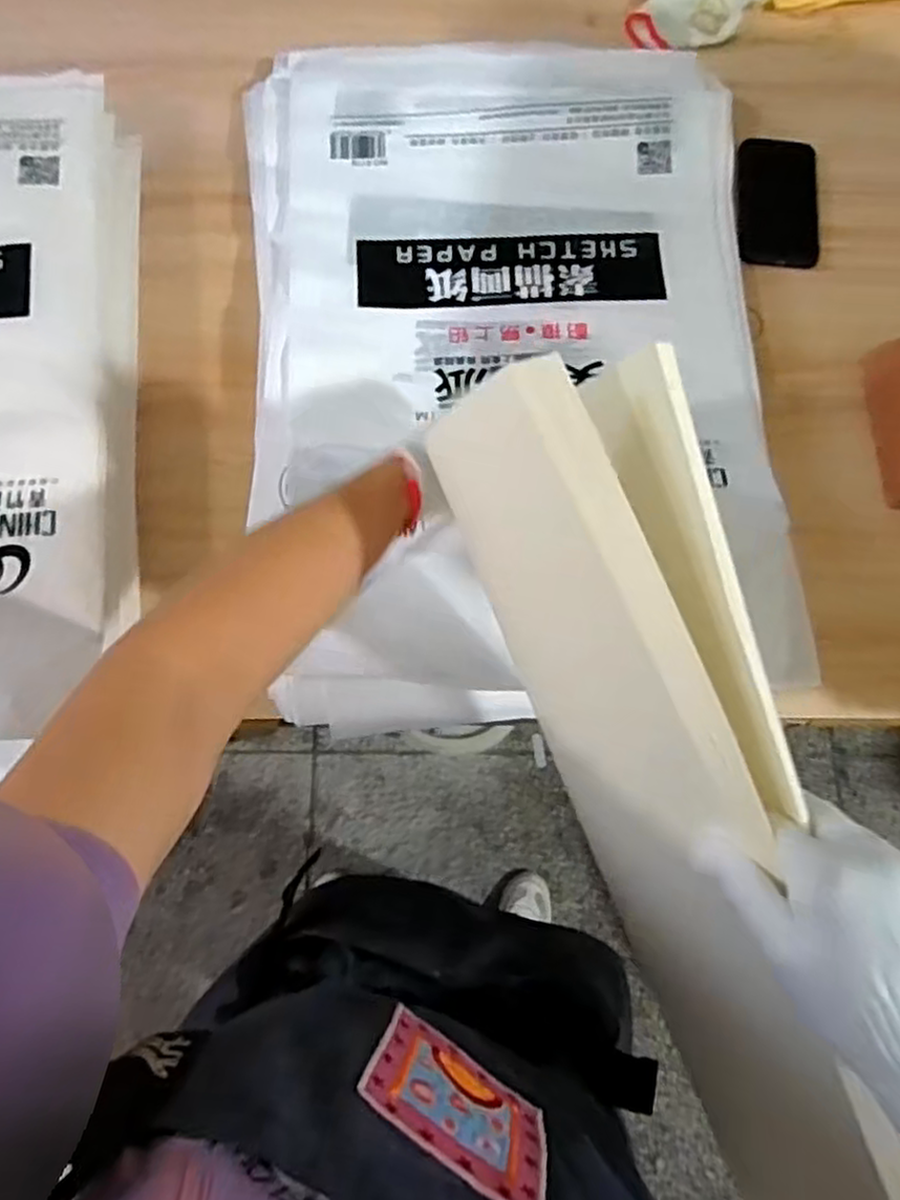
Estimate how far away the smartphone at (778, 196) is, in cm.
75.6
